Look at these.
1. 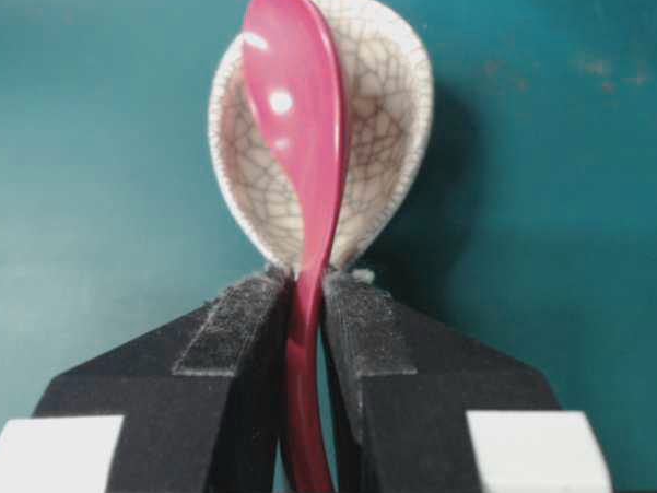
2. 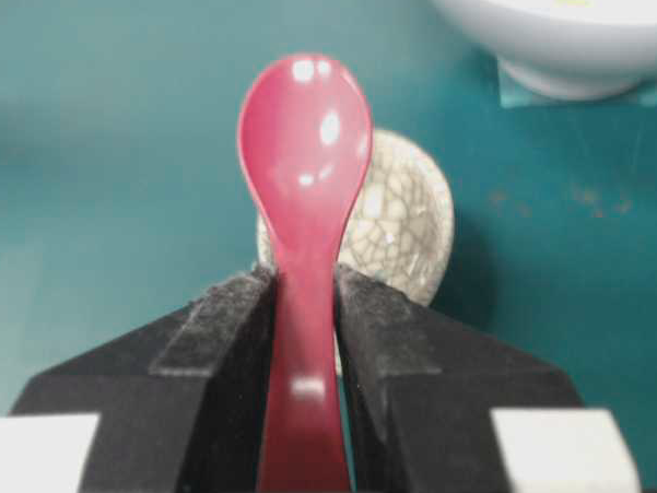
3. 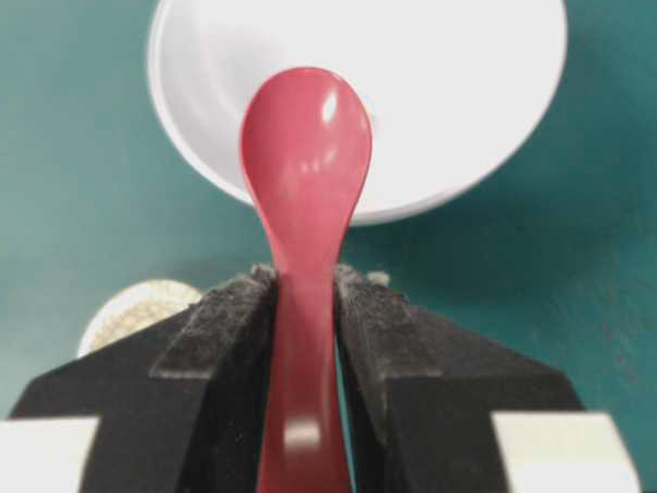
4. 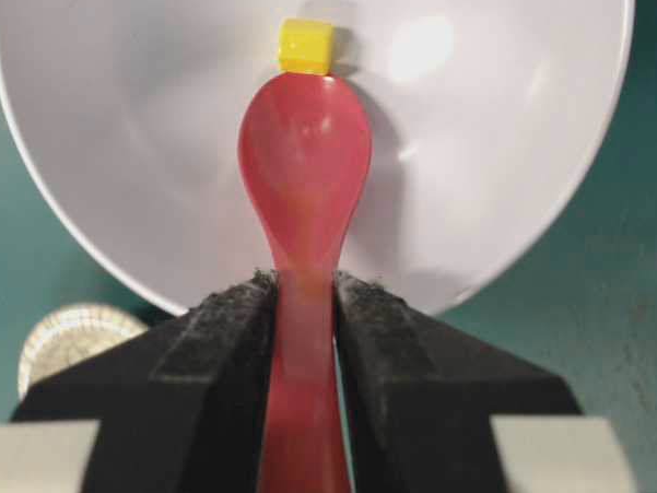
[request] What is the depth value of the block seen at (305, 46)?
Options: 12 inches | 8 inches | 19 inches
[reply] 8 inches
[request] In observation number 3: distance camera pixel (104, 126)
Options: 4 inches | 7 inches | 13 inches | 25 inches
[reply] 13 inches
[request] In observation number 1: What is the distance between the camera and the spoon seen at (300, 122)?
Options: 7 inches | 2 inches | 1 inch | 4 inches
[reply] 7 inches
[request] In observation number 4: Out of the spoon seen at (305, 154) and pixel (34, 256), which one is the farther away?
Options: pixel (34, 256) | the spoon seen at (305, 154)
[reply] pixel (34, 256)
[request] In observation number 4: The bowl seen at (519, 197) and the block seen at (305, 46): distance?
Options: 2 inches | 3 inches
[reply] 3 inches
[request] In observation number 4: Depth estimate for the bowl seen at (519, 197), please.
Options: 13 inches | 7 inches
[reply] 7 inches
